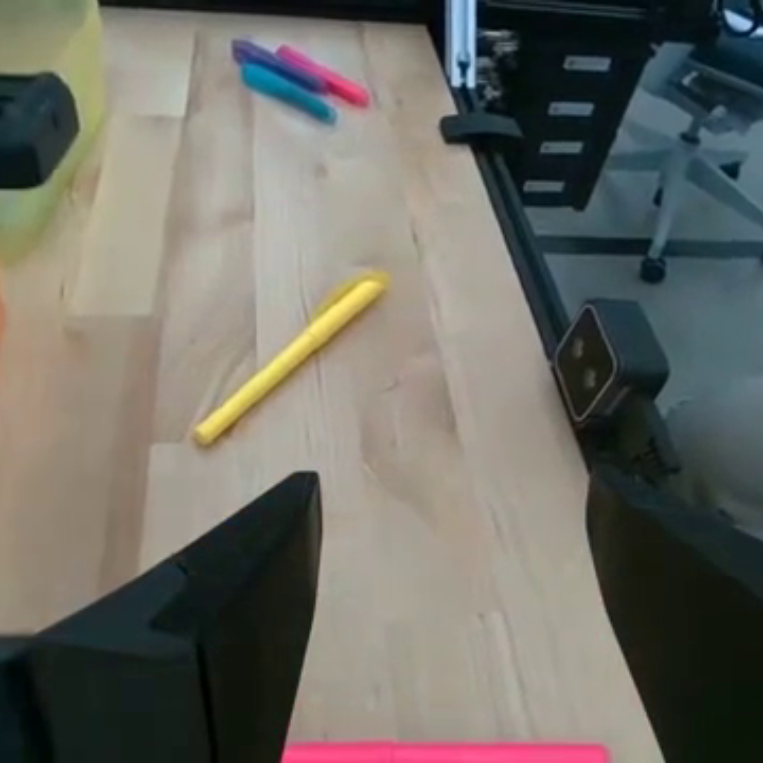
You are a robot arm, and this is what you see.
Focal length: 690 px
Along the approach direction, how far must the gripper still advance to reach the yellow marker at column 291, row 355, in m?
Roughly 0.218 meters
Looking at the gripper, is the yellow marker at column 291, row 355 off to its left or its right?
Left
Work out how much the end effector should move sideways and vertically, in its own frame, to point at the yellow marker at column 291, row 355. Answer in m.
0.062 meters left, 0.042 meters down
